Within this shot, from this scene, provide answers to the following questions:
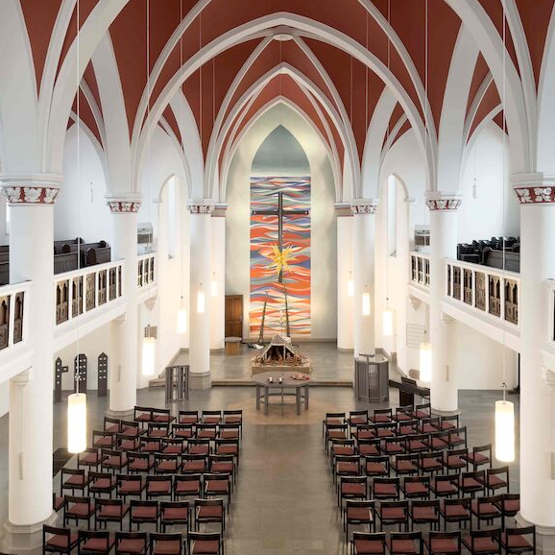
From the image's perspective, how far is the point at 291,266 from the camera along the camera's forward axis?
29.7m

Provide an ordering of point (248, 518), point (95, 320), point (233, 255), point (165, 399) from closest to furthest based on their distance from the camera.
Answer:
point (248, 518), point (95, 320), point (165, 399), point (233, 255)

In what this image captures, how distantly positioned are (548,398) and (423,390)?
308 inches

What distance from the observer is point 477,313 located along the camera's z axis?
45.4 feet

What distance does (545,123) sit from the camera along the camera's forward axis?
31.5ft

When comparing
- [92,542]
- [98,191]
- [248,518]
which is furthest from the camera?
[98,191]

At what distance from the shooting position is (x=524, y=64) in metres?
9.36

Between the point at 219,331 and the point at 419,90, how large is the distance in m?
15.5

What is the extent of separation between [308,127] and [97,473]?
2099 cm

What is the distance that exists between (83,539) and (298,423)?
856 cm

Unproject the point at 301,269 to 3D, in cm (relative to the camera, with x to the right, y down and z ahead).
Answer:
(114, -38, 2976)

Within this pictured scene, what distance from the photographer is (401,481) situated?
12.9 metres

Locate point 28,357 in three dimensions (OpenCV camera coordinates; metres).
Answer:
(-3.93, 1.26, 10.09)

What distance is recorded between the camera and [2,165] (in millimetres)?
10092

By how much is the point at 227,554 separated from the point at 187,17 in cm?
1073

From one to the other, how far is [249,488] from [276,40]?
539 inches

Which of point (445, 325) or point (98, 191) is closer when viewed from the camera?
point (445, 325)

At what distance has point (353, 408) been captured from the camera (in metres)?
19.1

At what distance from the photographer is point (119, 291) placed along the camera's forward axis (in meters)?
16.3

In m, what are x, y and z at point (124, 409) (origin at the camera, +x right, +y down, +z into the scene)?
(-3.95, 3.40, 16.51)

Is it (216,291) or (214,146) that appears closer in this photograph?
(214,146)

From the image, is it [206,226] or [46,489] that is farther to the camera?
[206,226]

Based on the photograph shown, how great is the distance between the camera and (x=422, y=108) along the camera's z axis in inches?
591
